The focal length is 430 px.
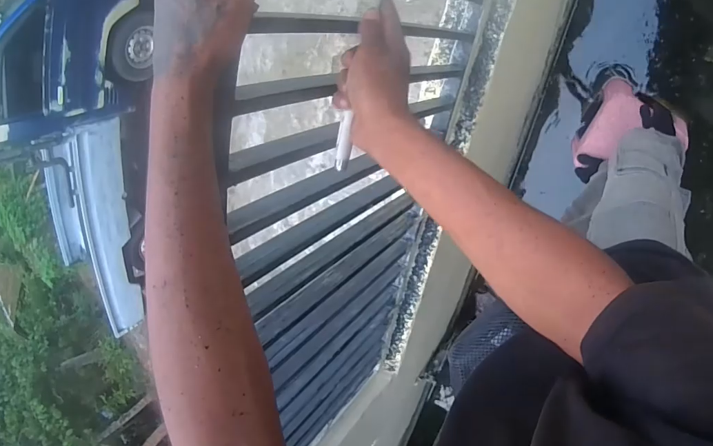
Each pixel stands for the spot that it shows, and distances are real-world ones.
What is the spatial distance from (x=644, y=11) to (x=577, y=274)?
1284 mm

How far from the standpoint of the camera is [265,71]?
2.827 metres

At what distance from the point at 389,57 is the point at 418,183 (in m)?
0.118

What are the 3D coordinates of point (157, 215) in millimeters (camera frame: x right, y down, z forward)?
(-121, -3, 236)

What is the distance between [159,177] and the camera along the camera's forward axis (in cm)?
23.6

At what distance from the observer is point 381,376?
1.175m

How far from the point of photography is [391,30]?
14.74 inches

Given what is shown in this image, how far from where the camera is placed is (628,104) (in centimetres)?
96.0

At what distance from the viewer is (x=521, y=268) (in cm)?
31.0

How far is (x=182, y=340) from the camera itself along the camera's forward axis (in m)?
0.229

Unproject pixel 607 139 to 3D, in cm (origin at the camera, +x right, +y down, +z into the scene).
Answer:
(69.5, -23.5, 102.4)

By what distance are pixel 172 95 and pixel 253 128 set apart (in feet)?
10.040

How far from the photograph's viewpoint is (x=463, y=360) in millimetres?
424

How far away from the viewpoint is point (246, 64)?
2.994 m

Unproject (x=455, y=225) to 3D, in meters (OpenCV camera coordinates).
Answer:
(0.080, 0.002, 0.337)
